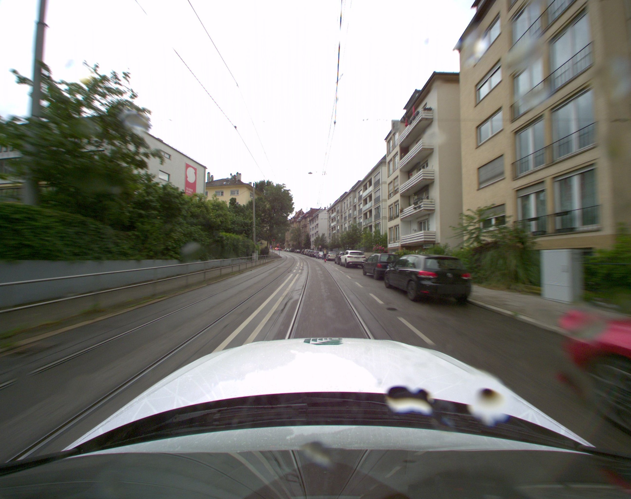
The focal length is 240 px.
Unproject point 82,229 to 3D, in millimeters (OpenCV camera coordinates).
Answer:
(-8009, -627, 7957)

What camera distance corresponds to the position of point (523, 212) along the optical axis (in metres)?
11.5

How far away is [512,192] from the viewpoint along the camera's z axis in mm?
11542

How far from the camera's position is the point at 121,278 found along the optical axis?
9.42 m

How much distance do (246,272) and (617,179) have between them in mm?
17556

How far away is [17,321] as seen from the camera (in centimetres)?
506

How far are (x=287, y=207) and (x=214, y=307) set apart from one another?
2210 inches

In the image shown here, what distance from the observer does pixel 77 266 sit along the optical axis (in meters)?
7.65

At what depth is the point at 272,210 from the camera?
60.5 meters

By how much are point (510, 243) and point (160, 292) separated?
13001mm

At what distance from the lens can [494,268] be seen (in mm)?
9673

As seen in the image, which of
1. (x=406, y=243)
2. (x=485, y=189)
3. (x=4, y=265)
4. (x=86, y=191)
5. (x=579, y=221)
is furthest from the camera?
(x=406, y=243)

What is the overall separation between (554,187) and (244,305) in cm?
1272

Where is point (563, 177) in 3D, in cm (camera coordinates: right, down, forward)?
(979, -280, 951)

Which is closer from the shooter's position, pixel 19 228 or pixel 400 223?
pixel 19 228

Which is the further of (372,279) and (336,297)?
(372,279)

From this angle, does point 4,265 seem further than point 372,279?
No

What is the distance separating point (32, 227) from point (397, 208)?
1055 inches

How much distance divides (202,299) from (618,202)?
13.8 metres

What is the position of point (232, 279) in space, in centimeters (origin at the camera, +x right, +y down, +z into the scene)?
(-464, 166, 1257)

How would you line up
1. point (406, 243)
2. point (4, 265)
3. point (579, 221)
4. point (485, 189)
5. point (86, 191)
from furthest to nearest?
point (406, 243)
point (485, 189)
point (579, 221)
point (86, 191)
point (4, 265)

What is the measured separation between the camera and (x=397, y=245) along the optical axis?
87.6 feet

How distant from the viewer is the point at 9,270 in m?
5.98
